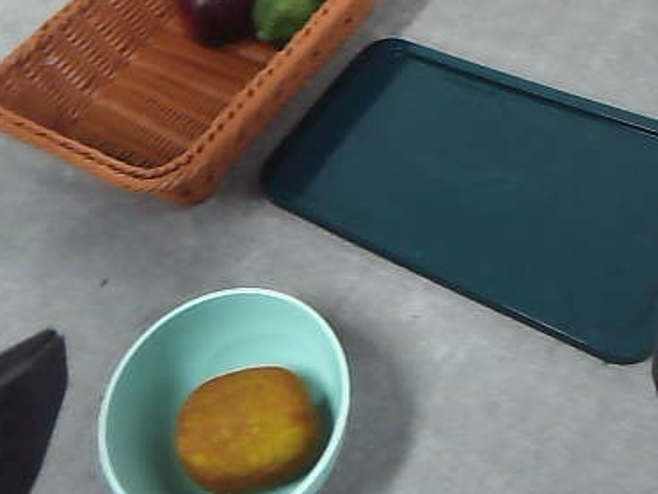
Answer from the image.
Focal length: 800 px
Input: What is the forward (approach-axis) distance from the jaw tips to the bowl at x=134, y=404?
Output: approx. 9.0 inches
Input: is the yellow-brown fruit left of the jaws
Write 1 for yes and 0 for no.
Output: 1
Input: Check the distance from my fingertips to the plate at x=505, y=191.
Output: approx. 15.0 inches
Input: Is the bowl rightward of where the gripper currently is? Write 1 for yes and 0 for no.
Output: 0
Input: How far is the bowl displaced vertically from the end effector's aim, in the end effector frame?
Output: 7.4 inches down
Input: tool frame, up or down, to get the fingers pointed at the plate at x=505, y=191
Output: down
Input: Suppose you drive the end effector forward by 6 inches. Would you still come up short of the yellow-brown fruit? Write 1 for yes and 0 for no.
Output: 1
